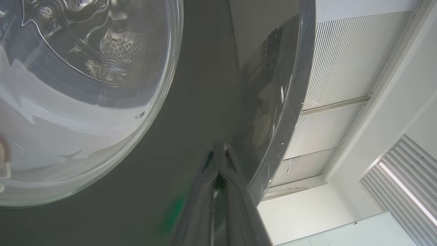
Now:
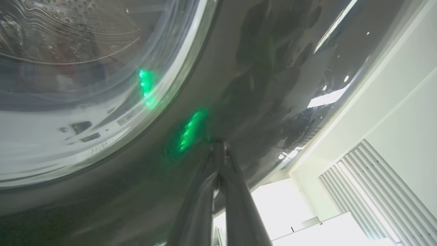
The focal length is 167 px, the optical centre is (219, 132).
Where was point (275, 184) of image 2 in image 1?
[313, 191]
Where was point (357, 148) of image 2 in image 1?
[398, 145]
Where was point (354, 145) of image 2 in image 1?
[394, 141]
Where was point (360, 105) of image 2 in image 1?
[393, 99]
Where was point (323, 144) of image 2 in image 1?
[360, 144]
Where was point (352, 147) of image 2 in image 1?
[392, 144]
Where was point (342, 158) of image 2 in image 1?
[383, 157]
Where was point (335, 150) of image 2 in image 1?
[373, 149]
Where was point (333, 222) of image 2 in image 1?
[370, 222]
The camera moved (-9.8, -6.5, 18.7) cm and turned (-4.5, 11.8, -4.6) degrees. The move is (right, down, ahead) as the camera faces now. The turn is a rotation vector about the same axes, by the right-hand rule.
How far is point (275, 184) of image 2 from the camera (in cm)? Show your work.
In image 1: (313, 191)
Lens distortion: small
Without the rotation = (313, 191) rotated by (4.5, -11.8, 4.6) degrees = (266, 178)
Shift in x = 266 − 275 = -9 px, too small to triangulate
Depth by eye ≈ 303.3 cm
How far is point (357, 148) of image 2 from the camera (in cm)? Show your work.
In image 1: (398, 145)
Lens distortion: too large to triangulate
Depth by eye ≈ 203.0 cm
